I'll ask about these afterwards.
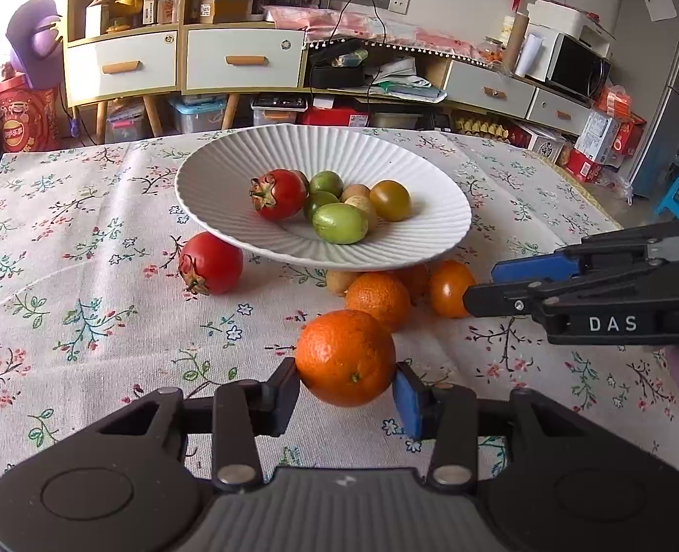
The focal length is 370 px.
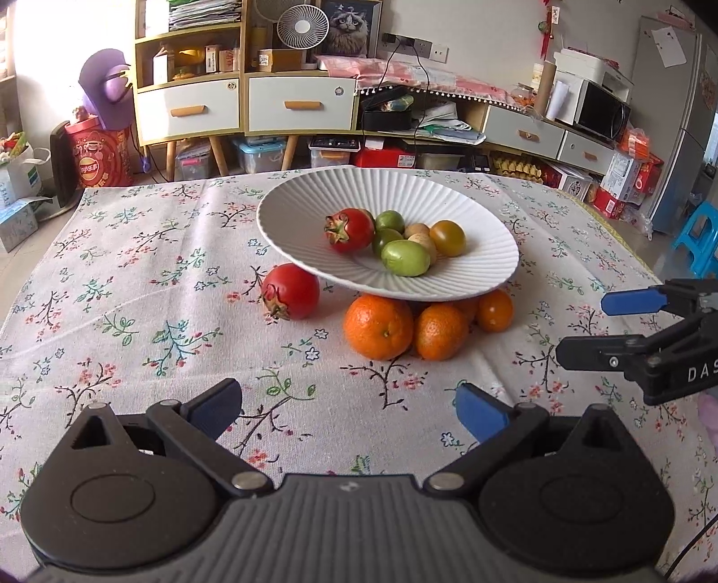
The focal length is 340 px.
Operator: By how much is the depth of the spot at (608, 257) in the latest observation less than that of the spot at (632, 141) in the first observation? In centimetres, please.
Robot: 109.6 centimetres
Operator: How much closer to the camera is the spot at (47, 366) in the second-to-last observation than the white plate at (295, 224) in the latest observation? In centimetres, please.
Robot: 10.9 centimetres
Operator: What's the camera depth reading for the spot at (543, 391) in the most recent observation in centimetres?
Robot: Approx. 19.6 centimetres
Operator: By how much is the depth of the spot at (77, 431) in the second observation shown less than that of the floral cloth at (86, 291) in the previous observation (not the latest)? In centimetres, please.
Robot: 13.1 centimetres
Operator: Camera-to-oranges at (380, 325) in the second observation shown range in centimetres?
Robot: Approx. 18.8 centimetres
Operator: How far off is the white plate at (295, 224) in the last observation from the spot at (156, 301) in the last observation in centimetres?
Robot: Approx. 12.6 centimetres
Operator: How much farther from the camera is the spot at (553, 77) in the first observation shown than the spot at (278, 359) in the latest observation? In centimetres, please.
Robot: 102.1 centimetres
